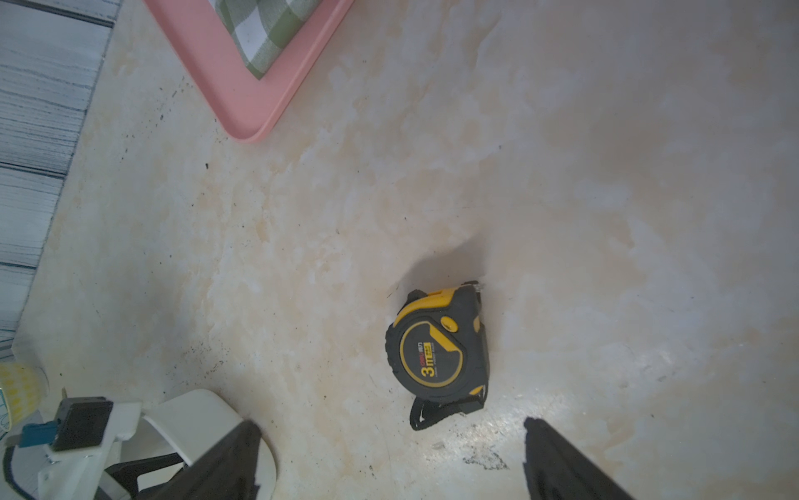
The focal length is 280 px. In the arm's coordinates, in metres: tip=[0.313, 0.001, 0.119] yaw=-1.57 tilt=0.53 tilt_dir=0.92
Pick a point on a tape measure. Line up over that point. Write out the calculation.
Tape measure: at (437, 349)
Where the gripper would land: (449, 341)
Error right in the image ≈ -0.007 m
Error up in the image ≈ -0.005 m
Image right, in the arm's axes = (cos(yaw), sin(yaw)) = (cos(-1.57), sin(-1.57)) = (0.001, -1.000)
Image up, in the arm's axes = (-sin(yaw), cos(yaw)) = (1.000, 0.001)
Move = error right · image right + error up · image up = -0.007 · (0.001, -1.000) + (-0.005) · (1.000, 0.001) = (-0.005, 0.007) m
Goal = tip + move = (0.313, 0.001) + (-0.005, 0.007) = (0.308, 0.008) m
Length of the move = √((-0.005)² + 0.007²) = 0.009 m
Lined up before moving (within 0.02 m)? 0.009 < 0.02, so yes
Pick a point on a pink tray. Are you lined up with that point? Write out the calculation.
Pink tray: at (248, 103)
Where the gripper would land: (449, 341)
Error right in the image ≈ -0.182 m
Error up in the image ≈ 0.153 m
Image right, in the arm's axes = (cos(yaw), sin(yaw)) = (cos(-1.57), sin(-1.57)) = (0.001, -1.000)
Image up, in the arm's axes = (-sin(yaw), cos(yaw)) = (1.000, 0.001)
Move = error right · image right + error up · image up = -0.182 · (0.001, -1.000) + 0.153 · (1.000, 0.001) = (0.153, 0.182) m
Goal = tip + move = (0.313, 0.001) + (0.153, 0.182) = (0.466, 0.183) m
Length of the move = √(0.153² + 0.182²) = 0.238 m
Lined up (within 0.02 m)? 0.238 ≥ 0.02, so no
